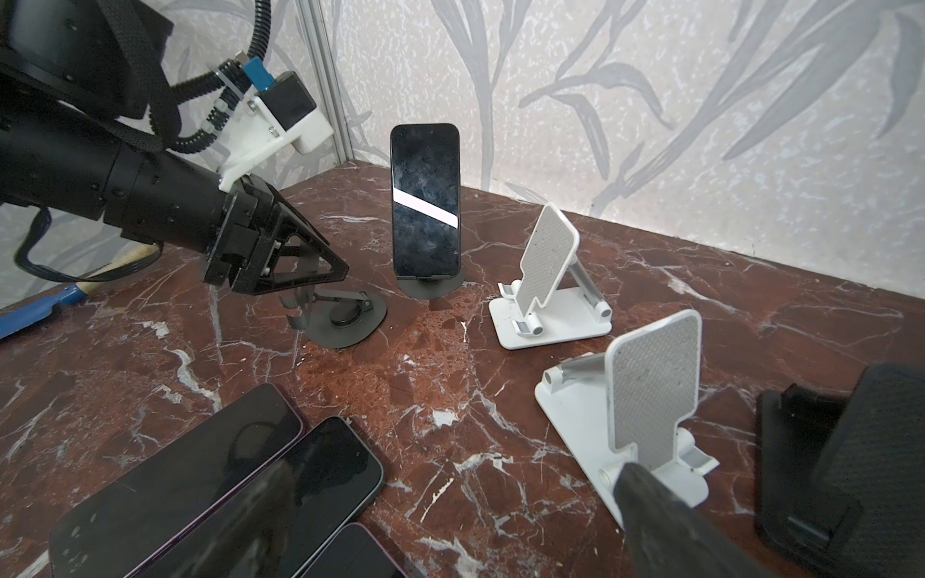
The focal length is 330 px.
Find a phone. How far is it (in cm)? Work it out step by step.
Location: (426, 200)
Edge pixels: (392, 203), (460, 202)
Size in the image = sqrt((460 - 392)**2 + (203 - 202)**2) = 68 px
True size ~ 7.1 cm
Distance from the camera = focal length * true size / size in the image = 330 * 7.1 / 68 = 34.5 cm
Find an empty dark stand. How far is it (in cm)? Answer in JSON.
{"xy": [344, 317], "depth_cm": 35.0}
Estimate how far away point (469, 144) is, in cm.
59.8
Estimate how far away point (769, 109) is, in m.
0.35
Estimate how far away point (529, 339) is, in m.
0.30
